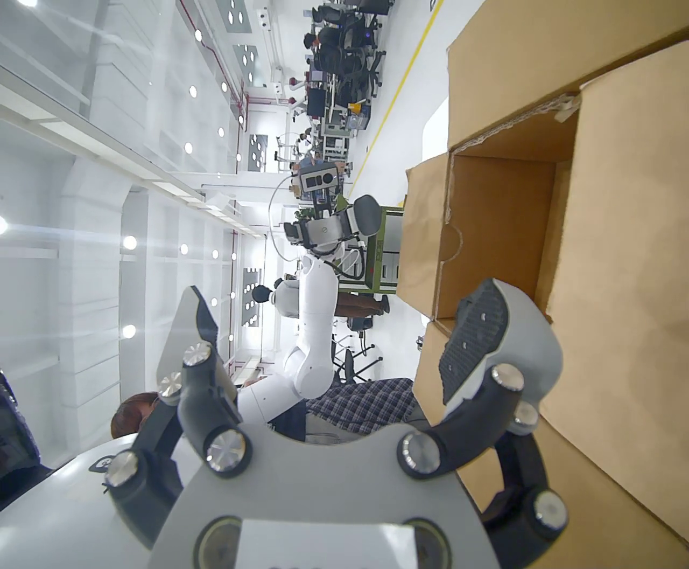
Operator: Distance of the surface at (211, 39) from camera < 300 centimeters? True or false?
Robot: false
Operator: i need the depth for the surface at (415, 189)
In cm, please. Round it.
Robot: 41 centimeters
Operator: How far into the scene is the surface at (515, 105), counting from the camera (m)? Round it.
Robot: 0.20 meters
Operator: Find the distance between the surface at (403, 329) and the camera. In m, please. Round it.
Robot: 2.73 meters
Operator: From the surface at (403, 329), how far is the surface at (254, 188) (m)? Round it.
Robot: 4.71 meters
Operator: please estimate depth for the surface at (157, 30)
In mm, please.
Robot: 4068 millimeters
